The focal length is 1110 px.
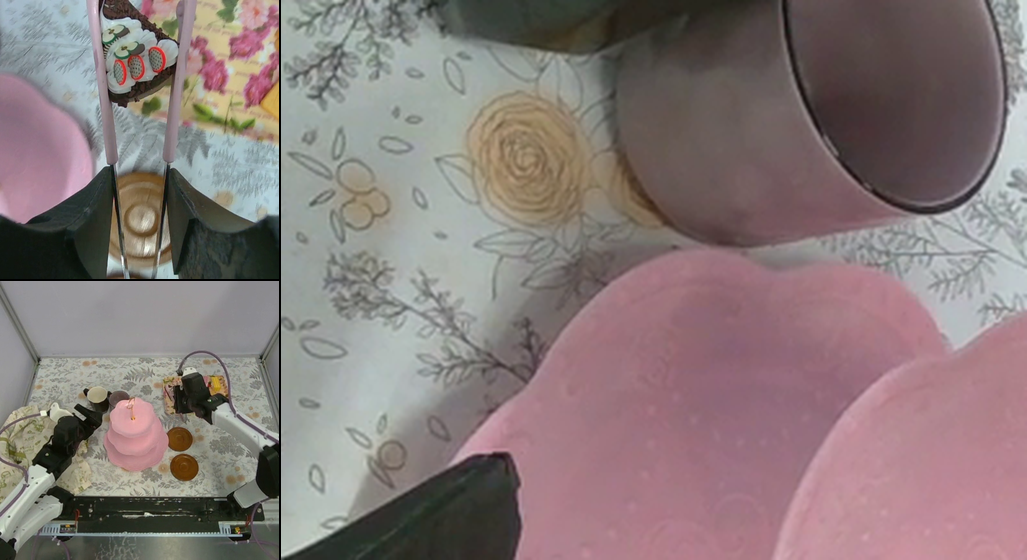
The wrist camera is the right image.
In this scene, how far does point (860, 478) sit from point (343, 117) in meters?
0.16

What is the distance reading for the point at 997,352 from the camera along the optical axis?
251 millimetres

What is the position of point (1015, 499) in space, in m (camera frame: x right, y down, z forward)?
(0.088, 0.053, 0.258)

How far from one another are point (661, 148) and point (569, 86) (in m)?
0.04

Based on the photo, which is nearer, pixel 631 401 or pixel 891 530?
pixel 891 530

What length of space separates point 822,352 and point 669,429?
0.07 m

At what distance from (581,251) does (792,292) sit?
0.229 feet

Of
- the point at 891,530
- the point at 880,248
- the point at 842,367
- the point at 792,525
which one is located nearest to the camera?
the point at 792,525

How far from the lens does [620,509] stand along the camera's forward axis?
31.9 centimetres

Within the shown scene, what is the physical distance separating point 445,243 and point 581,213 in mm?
44

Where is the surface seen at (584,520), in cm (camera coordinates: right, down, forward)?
(-1.8, 6.7, 31.1)

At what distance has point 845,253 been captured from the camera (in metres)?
0.40

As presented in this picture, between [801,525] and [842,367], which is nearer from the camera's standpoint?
[801,525]

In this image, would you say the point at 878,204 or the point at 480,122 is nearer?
the point at 878,204

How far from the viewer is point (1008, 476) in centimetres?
25.6

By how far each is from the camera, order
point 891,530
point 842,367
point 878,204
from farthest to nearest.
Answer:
point 842,367 → point 878,204 → point 891,530

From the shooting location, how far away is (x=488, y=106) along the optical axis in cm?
32.3

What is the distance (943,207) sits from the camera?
0.30m

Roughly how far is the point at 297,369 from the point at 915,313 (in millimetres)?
205

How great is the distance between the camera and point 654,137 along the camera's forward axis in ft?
1.08

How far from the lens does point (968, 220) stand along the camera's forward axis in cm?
43.9

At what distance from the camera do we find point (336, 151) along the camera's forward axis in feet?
0.98

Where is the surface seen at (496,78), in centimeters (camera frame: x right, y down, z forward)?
(-4.3, -5.6, 32.6)
